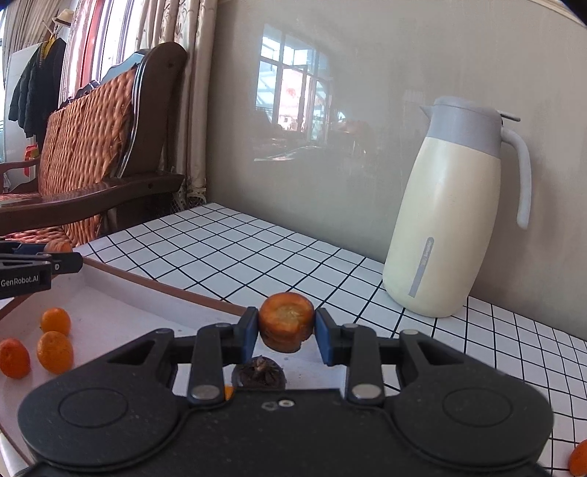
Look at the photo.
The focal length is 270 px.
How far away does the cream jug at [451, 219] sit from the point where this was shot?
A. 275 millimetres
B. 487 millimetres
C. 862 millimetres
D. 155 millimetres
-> A.
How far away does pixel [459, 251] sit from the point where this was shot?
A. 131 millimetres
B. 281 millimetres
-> B.
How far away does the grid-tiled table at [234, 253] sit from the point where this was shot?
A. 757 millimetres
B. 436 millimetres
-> B.
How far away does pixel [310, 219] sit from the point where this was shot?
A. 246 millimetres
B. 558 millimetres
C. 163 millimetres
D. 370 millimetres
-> B.
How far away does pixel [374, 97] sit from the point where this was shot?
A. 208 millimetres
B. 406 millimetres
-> B.
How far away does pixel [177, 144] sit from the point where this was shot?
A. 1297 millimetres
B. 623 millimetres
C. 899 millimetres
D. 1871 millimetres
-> B.
